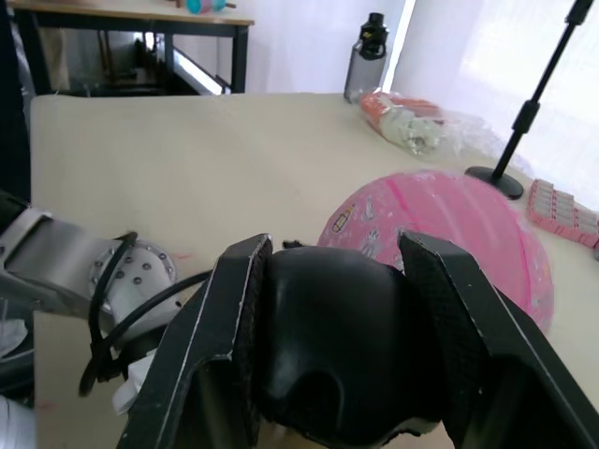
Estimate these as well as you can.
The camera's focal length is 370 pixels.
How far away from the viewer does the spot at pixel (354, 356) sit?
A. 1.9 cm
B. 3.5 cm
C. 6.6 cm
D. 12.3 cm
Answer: C. 6.6 cm
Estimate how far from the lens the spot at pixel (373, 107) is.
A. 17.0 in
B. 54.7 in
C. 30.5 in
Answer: C. 30.5 in
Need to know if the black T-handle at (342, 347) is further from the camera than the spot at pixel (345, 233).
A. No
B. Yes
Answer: A. No
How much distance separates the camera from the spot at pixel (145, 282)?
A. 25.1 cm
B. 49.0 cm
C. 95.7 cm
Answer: A. 25.1 cm
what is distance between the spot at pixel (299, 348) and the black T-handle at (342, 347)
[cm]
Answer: 0.8 cm
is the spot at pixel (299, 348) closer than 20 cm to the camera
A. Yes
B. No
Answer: A. Yes
